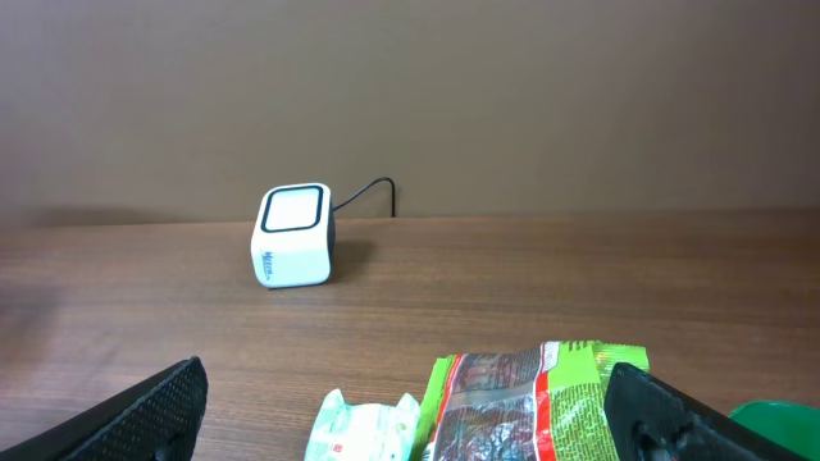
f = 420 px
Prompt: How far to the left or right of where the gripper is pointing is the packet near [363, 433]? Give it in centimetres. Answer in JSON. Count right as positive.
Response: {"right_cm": -2.8}

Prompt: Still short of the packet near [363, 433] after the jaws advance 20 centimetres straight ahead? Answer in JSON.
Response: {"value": false}

